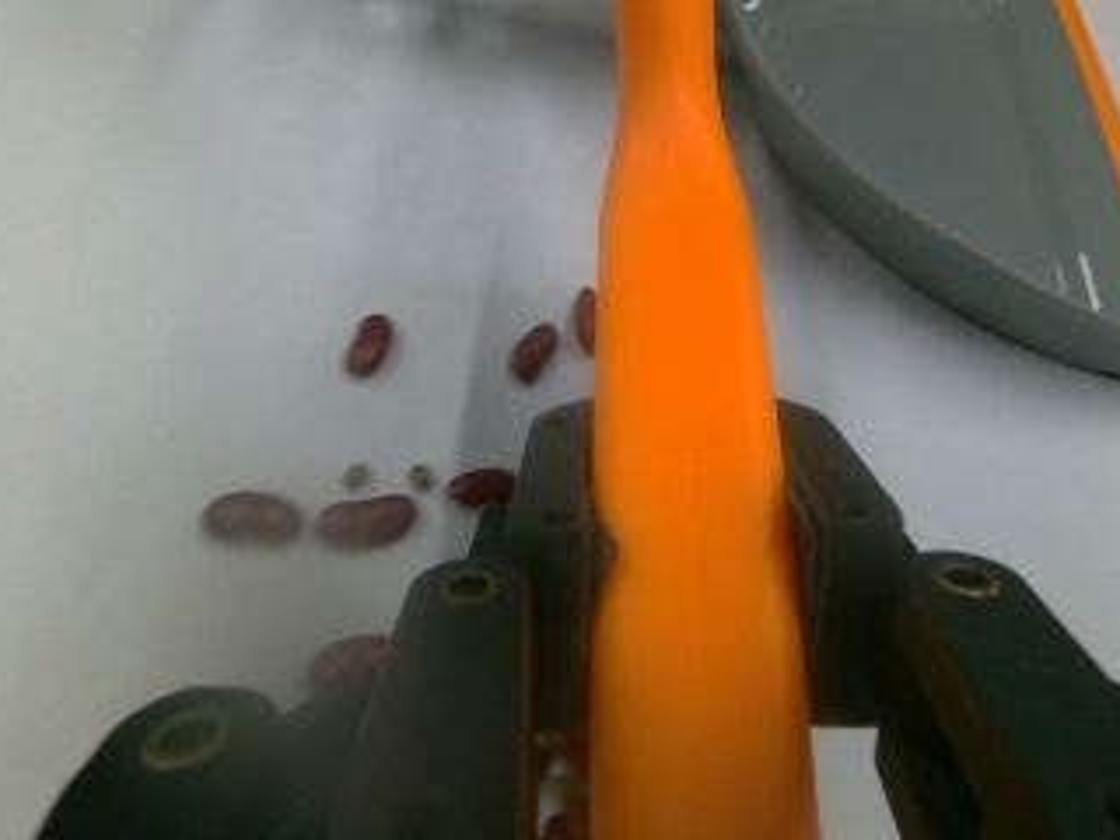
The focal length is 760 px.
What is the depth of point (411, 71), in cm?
20.1
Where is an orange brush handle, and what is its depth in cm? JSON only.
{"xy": [698, 771], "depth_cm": 6.9}
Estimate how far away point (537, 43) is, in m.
0.22
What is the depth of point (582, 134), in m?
0.20
